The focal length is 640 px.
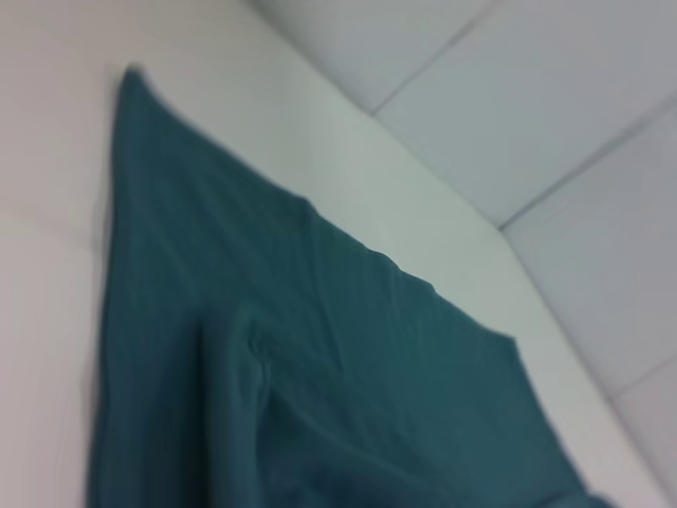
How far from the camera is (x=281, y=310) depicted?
42.9 centimetres

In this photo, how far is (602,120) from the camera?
1.06m

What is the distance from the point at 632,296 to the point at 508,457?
0.54 meters

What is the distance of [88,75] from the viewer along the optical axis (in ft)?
1.42

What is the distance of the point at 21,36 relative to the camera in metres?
0.40

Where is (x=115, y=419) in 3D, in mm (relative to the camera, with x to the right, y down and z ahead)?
(-90, 67, 270)

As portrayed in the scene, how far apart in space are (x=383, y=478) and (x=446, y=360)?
0.22 m

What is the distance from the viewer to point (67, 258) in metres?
0.31

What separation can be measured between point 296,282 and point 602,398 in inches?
25.74

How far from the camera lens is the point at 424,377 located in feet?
1.73

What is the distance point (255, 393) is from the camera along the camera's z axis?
35.2cm

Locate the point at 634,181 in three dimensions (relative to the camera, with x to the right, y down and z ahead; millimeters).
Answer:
(487, -124, 1047)

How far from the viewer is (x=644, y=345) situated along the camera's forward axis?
0.94 metres

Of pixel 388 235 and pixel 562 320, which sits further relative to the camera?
pixel 562 320

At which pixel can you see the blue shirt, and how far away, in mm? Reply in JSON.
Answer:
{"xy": [317, 348], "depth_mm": 431}

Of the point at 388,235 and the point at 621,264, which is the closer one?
the point at 388,235

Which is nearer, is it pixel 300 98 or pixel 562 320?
pixel 300 98

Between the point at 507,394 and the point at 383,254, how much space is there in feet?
0.61
